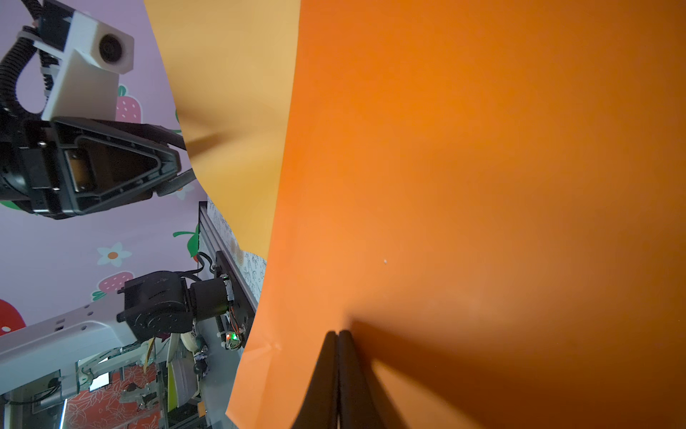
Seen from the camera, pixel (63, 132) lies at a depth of 0.169 m.
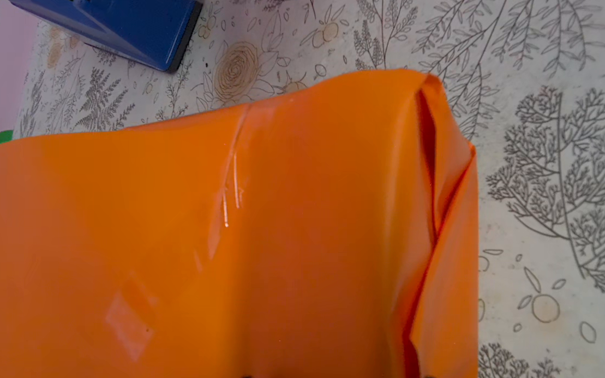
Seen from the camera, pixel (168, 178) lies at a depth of 0.124 m.
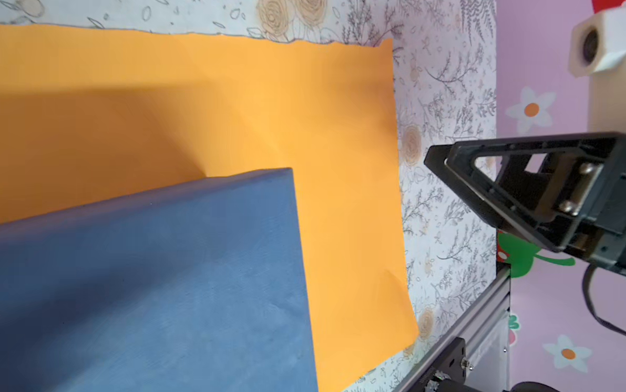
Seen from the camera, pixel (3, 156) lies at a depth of 0.140 m.
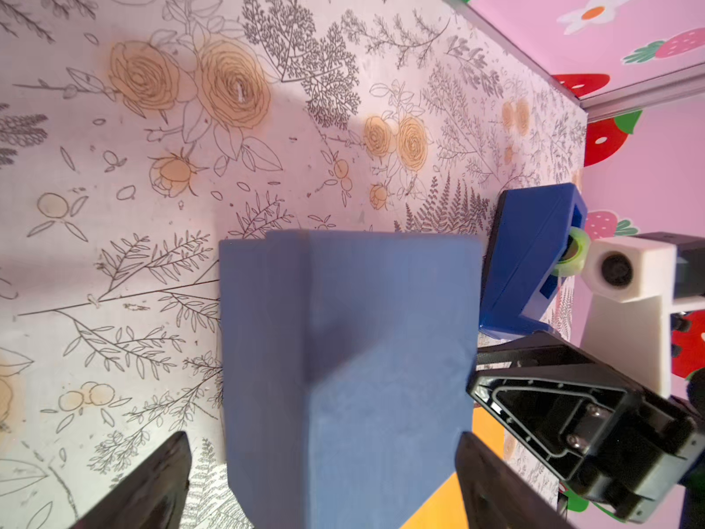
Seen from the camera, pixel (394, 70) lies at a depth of 0.234 m.
